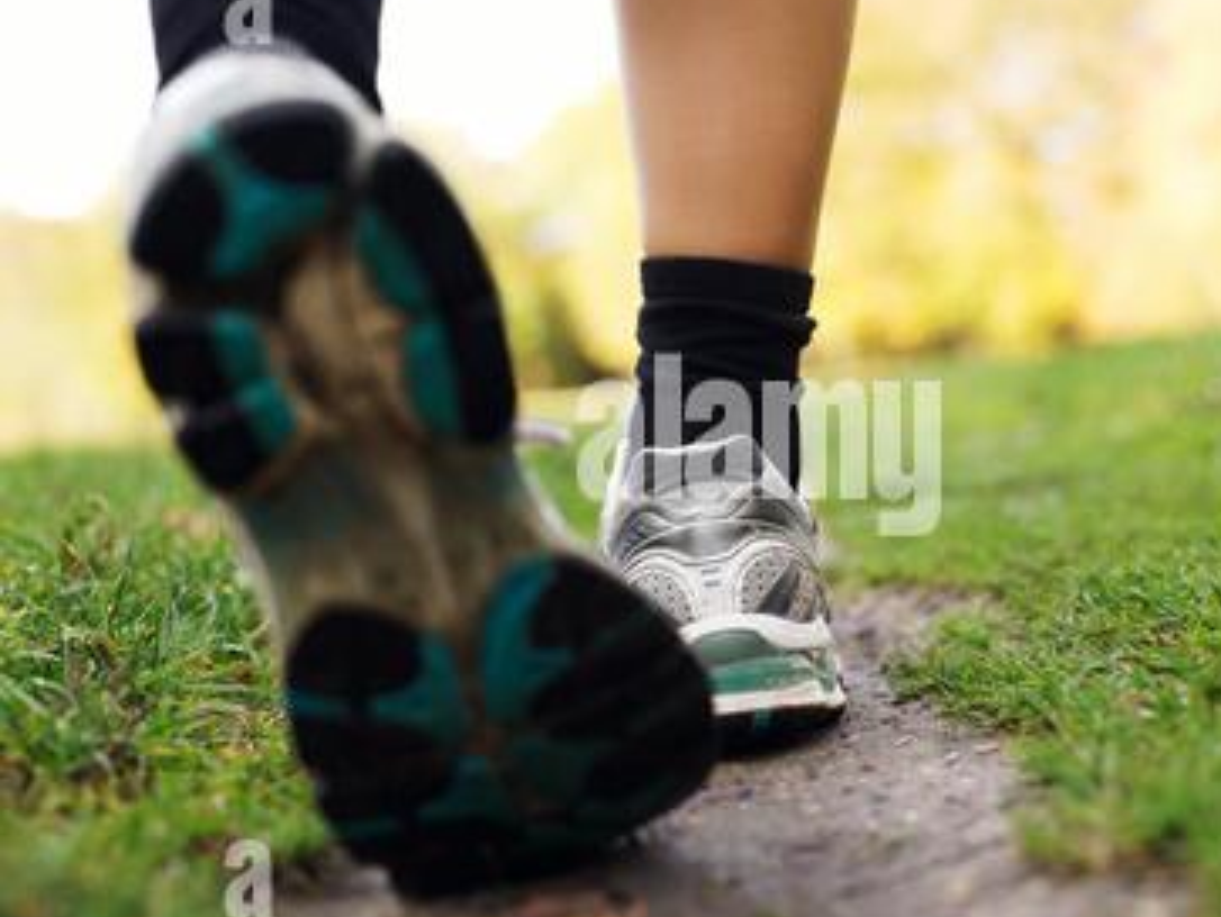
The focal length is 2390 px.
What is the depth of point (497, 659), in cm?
67.4
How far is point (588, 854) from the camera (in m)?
0.73
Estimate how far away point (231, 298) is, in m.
0.65
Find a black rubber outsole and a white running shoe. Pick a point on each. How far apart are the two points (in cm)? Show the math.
Black rubber outsole: pixel (362, 675), depth ≈ 67.4 cm
White running shoe: pixel (730, 578), depth ≈ 86.0 cm
Difference in the image plane ≈ 10.3 cm
Depth difference = 86.0 − 67.4 = 18.6 cm
Total distance = √(difference in the image plane² + depth difference²) = √(10.3² + 18.6²) = 21.3 cm
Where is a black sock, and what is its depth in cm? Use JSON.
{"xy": [723, 348], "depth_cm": 89.7}
